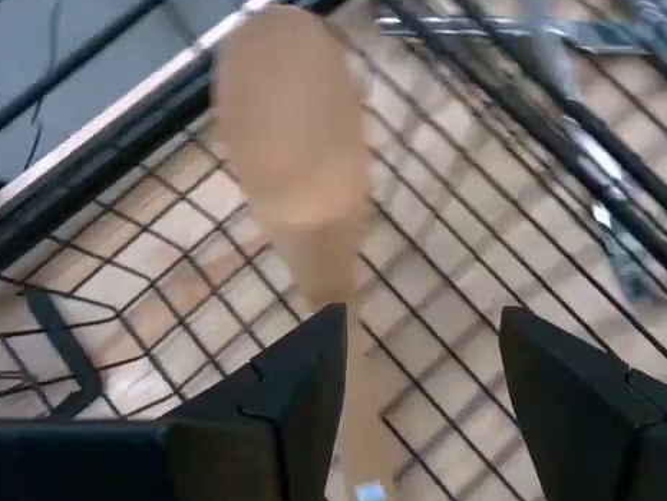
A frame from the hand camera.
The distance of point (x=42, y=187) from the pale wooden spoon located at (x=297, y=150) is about 21 cm.
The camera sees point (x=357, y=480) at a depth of 23 cm.
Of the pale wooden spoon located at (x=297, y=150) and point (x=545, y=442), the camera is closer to point (x=545, y=442).
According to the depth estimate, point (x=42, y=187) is 29 cm from the camera.
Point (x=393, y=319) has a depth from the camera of 26 cm.
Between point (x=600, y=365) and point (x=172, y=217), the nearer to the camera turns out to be point (x=600, y=365).
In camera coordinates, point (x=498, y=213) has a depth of 26 cm.
